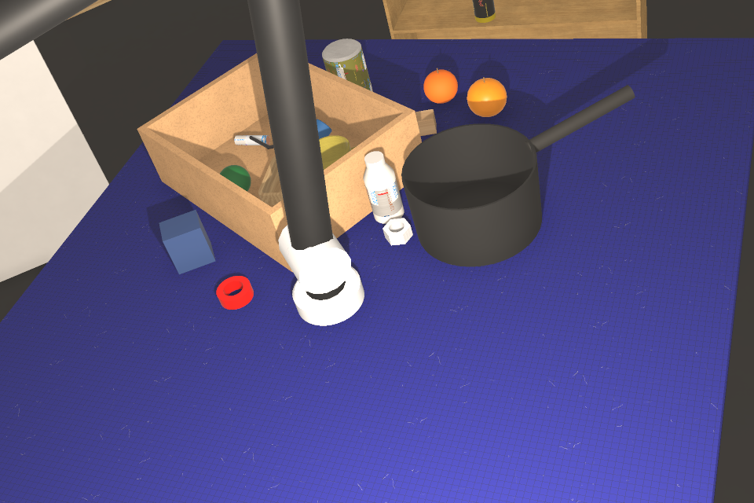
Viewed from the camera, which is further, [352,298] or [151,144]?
[151,144]

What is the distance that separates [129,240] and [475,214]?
639mm

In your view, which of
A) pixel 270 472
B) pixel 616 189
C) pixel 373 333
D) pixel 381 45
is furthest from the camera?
pixel 381 45

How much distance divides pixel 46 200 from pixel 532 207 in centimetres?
188.5

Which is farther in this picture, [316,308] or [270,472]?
[316,308]

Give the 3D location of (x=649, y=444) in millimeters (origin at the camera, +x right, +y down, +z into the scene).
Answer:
(322, 228, 1102)

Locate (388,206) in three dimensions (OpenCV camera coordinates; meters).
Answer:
(0.018, -0.071, 1.466)

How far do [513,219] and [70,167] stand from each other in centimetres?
181.4

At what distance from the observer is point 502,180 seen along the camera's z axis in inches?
58.84

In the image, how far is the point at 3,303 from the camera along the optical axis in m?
2.821

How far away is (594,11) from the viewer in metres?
2.583

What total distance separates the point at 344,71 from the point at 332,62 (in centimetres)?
2.6

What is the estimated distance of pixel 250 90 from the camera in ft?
5.726

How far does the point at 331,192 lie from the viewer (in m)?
1.442

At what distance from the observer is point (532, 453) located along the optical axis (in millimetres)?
1127

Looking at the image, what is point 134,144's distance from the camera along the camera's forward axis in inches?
130.48

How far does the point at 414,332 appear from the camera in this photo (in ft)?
4.296
